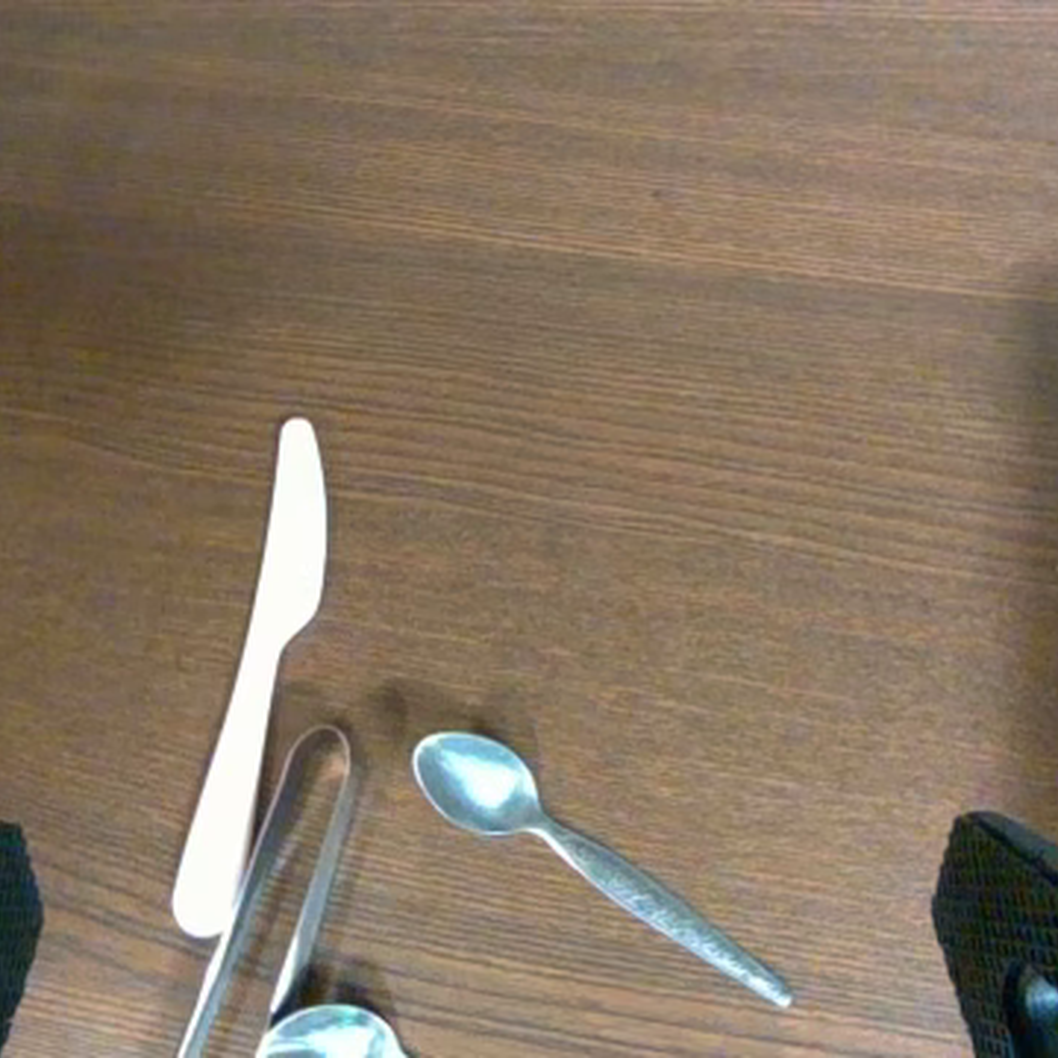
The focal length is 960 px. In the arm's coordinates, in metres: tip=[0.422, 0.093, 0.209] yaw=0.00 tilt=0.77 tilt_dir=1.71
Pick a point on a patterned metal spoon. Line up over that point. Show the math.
Patterned metal spoon: pixel (577, 853)
Going straight down, the gripper lands at: (576, 841)
Error right in the image ≈ 0.000 m
Error up in the image ≈ -0.004 m
Image right, in the arm's axes = (cos(yaw), sin(yaw)) = (cos(0.00), sin(0.00)) = (1.000, 0.000)
Image up, in the arm's axes = (-sin(yaw), cos(yaw)) = (0.000, 1.000)
Move = error right · image right + error up · image up = 0.000 · (1.000, 0.000) + (-0.004) · (0.000, 1.000) = (0.000, -0.004) m
Goal = tip + move = (0.422, 0.093) + (0.000, -0.004) = (0.422, 0.089) m
Length of the move = √(0.000² + (-0.004)²) = 0.004 m
Lined up before moving (within 0.02 m)? 0.004 < 0.02, so yes
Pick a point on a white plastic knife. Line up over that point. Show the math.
White plastic knife: pixel (257, 677)
Going straight down, the gripper lands at: (576, 841)
Error right in the image ≈ -0.109 m
Error up in the image ≈ 0.053 m
Image right, in the arm's axes = (cos(yaw), sin(yaw)) = (cos(0.00), sin(0.00)) = (1.000, 0.000)
Image up, in the arm's axes = (-sin(yaw), cos(yaw)) = (0.000, 1.000)
Move = error right · image right + error up · image up = -0.109 · (1.000, 0.000) + 0.053 · (0.000, 1.000) = (-0.109, 0.053) m
Goal = tip + move = (0.422, 0.093) + (-0.109, 0.053) = (0.313, 0.146) m
Length of the move = √((-0.109)² + 0.053²) = 0.121 m
Lined up before moving (within 0.02 m)? 0.121 ≥ 0.02, so no
